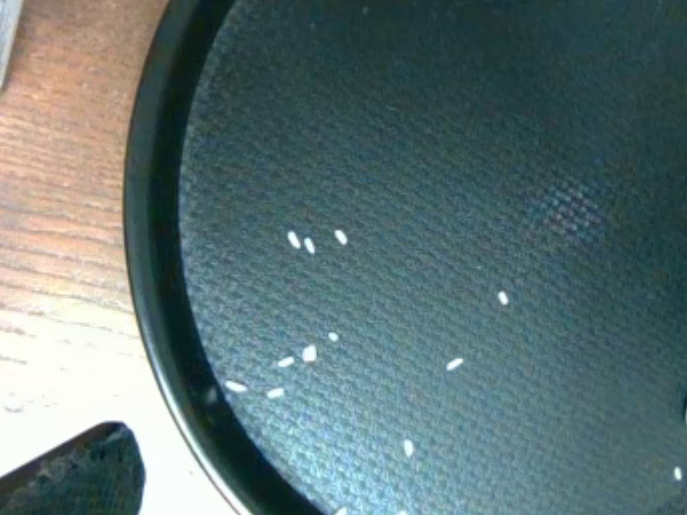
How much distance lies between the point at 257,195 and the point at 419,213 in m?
0.07

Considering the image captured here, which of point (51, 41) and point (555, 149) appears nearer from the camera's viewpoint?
point (51, 41)

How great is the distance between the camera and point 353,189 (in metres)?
0.26

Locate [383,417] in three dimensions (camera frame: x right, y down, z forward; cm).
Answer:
(1.7, 6.4, 26.7)

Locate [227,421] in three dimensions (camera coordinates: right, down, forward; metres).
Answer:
(-0.041, 0.060, 0.253)

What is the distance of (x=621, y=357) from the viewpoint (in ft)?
0.94

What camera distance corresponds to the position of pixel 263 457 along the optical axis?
258 millimetres

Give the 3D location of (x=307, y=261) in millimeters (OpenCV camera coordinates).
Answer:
(-13, 1, 259)

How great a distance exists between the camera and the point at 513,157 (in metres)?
0.27

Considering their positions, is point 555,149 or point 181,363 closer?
point 181,363

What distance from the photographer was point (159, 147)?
9.34 inches

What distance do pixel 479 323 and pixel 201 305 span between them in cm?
11.2

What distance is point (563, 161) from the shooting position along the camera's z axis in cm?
27.7

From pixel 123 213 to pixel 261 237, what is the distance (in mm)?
49

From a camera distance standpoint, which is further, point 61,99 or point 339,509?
point 339,509

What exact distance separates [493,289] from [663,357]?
0.311 feet

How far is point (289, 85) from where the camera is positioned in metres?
0.25

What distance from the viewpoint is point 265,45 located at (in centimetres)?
25.2

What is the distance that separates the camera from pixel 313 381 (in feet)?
0.86

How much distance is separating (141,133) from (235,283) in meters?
0.06
